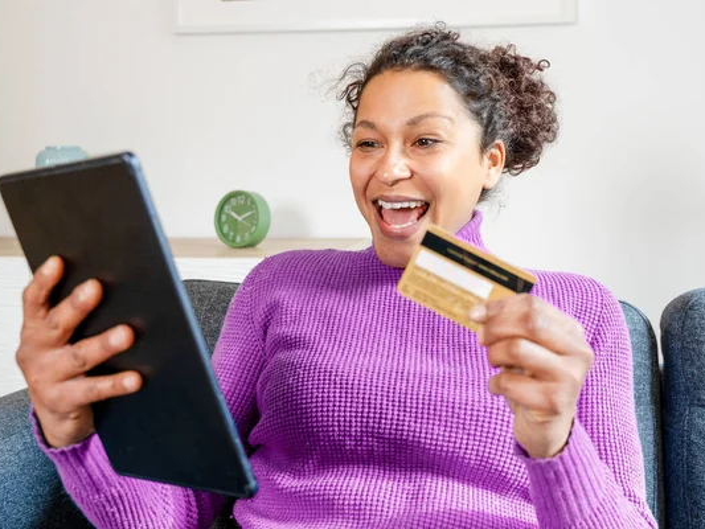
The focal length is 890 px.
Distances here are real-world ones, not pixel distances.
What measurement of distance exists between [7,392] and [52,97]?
84 cm

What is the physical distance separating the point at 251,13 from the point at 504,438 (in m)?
1.45

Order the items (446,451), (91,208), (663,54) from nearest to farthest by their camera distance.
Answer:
1. (91,208)
2. (446,451)
3. (663,54)

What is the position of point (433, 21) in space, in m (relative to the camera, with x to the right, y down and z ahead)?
(0.19, -0.58, 2.11)

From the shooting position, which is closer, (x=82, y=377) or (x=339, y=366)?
(x=82, y=377)

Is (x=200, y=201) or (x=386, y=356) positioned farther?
(x=200, y=201)

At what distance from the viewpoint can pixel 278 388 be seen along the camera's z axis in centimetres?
117

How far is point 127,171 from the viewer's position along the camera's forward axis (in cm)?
71

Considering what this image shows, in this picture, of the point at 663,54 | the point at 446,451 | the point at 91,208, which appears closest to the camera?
the point at 91,208

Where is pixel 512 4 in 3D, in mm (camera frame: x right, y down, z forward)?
(379, -615, 2094)

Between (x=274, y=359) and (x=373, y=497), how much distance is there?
0.23 meters

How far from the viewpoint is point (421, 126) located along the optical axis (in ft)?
3.87

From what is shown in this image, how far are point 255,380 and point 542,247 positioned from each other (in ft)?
3.65

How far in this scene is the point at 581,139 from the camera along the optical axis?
2107 mm

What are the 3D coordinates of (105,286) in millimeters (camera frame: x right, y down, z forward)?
(-220, 19, 791)

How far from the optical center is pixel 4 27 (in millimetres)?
2356

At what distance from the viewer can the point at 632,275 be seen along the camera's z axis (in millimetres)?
2116

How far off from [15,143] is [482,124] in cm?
157

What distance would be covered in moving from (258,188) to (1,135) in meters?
0.73

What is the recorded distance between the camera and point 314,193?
224cm

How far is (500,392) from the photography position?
81cm

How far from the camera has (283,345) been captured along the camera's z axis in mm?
1206

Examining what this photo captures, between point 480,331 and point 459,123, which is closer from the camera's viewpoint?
point 480,331
